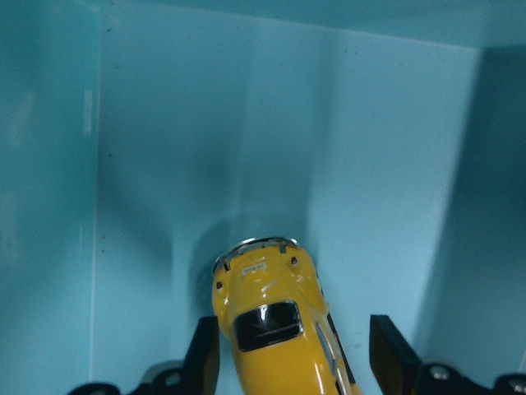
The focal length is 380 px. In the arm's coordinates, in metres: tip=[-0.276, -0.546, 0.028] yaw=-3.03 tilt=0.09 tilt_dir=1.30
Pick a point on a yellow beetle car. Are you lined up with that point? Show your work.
Yellow beetle car: pixel (271, 309)
Going straight down, the gripper lands at: (293, 337)
Error right in the picture ≈ -0.008 m
Error up in the picture ≈ 0.015 m
Picture right, in the arm's axes = (cos(yaw), sin(yaw)) = (cos(-3.03), sin(-3.03)) = (-0.994, -0.111)
Picture up, in the arm's axes = (-sin(yaw), cos(yaw)) = (0.111, -0.994)
Move = error right × picture right + error up × picture up = -0.008 × (-0.994, -0.111) + 0.015 × (0.111, -0.994) = (0.010, -0.014) m
Target = tip + move = (-0.276, -0.546) + (0.010, -0.014) = (-0.266, -0.560) m
Distance to move = √(0.010² + (-0.014)²) = 0.017 m
Lined up (within 0.02 m)? 0.017 < 0.02, so yes
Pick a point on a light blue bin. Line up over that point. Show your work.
Light blue bin: pixel (174, 131)
Going straight down, the gripper lands at: (293, 337)
Error right in the picture ≈ -0.052 m
Error up in the picture ≈ 0.086 m
Picture right, in the arm's axes = (cos(yaw), sin(yaw)) = (cos(-3.03), sin(-3.03)) = (-0.994, -0.111)
Picture up, in the arm's axes = (-sin(yaw), cos(yaw)) = (0.111, -0.994)
Move = error right × picture right + error up × picture up = -0.052 × (-0.994, -0.111) + 0.086 × (0.111, -0.994) = (0.061, -0.080) m
Target = tip + move = (-0.276, -0.546) + (0.061, -0.080) = (-0.215, -0.626) m
Distance to move = √(0.061² + (-0.080)²) = 0.101 m
Lined up already (within 0.02 m)? 0.101 ≥ 0.02, so no
